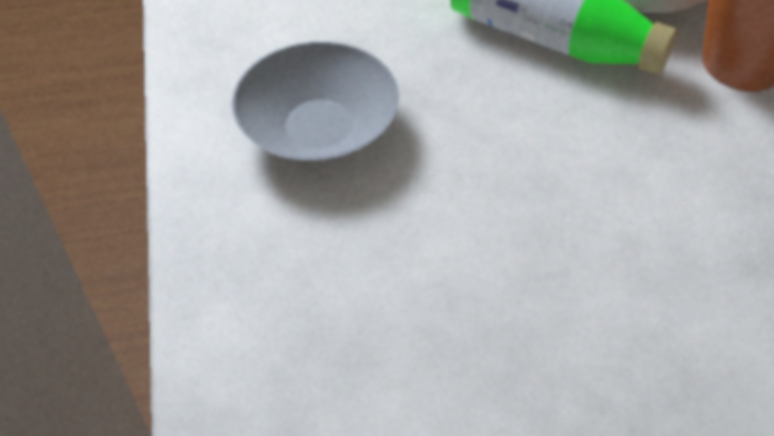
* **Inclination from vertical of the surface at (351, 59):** 43 degrees
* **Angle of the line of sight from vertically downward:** 38 degrees
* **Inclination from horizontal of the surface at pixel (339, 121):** 0 degrees
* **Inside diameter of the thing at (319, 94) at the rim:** 0.093 m
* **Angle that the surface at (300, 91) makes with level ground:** 33 degrees
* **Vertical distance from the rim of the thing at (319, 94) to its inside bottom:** 0.023 m
